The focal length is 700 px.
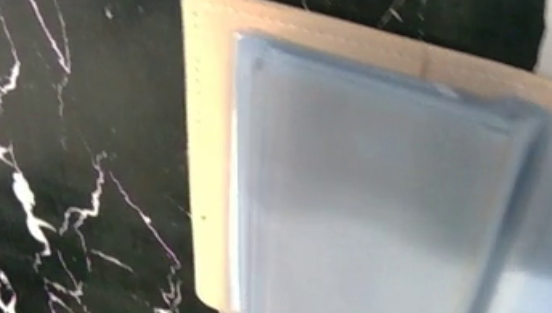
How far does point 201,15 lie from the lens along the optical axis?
0.170m

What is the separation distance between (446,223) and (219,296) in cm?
8.9

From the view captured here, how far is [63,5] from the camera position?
0.194 m

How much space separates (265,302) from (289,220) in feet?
0.106

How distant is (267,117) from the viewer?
166 millimetres

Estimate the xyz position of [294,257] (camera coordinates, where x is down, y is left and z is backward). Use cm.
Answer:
(2.7, -0.5, -18.2)

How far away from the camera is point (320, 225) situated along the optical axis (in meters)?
0.172

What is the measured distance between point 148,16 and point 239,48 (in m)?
0.030

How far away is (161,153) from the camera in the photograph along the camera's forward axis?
0.674 ft

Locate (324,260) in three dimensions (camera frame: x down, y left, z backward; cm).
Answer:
(2.7, -1.3, -17.8)

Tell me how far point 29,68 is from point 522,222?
14.6 centimetres

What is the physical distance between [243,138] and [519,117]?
0.221ft

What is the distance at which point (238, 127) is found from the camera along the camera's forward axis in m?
0.176

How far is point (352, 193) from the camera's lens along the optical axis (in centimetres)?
16.3

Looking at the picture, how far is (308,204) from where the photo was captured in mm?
172

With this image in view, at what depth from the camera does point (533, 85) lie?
0.142m

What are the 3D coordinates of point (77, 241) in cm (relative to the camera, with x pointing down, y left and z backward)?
(3.0, 6.8, -24.7)

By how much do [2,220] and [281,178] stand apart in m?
0.136
